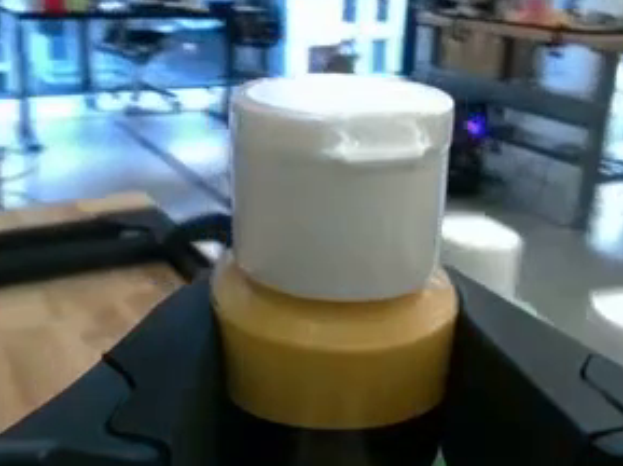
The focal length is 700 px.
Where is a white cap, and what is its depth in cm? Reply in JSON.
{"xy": [337, 134], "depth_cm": 7.6}
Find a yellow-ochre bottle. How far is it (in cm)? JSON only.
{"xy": [333, 294], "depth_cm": 8.0}
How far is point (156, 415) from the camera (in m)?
0.064
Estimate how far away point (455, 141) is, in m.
3.318
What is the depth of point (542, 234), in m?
2.991
